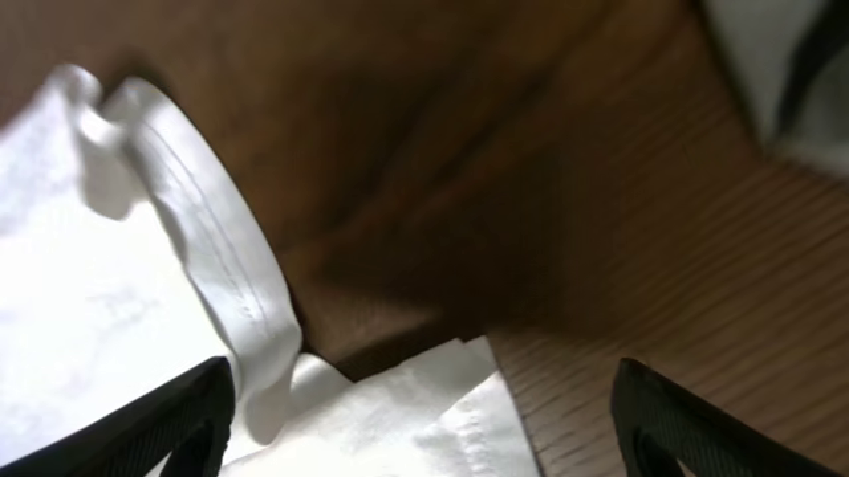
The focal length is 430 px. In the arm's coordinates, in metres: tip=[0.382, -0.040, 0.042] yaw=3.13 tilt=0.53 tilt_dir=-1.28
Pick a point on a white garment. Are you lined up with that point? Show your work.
White garment: at (128, 224)
Going straight down, the gripper lands at: (446, 350)
Gap right in the image ≈ -0.125 m
Gap up in the image ≈ 0.044 m
Image right, in the arm's axes = (cos(yaw), sin(yaw)) = (cos(3.13), sin(3.13)) = (-1.000, 0.012)
Image up, in the arm's axes = (-sin(yaw), cos(yaw)) = (-0.012, -1.000)
Move = gap right * image right + gap up * image up = -0.125 * (-1.000, 0.012) + 0.044 * (-0.012, -1.000) = (0.124, -0.045) m
Goal = tip + move = (0.382, -0.040) + (0.124, -0.045) = (0.506, -0.085) m
Length of the move = sqrt(0.124^2 + (-0.045)^2) = 0.132 m
Lined up (within 0.02 m)? 0.132 >= 0.02, so no
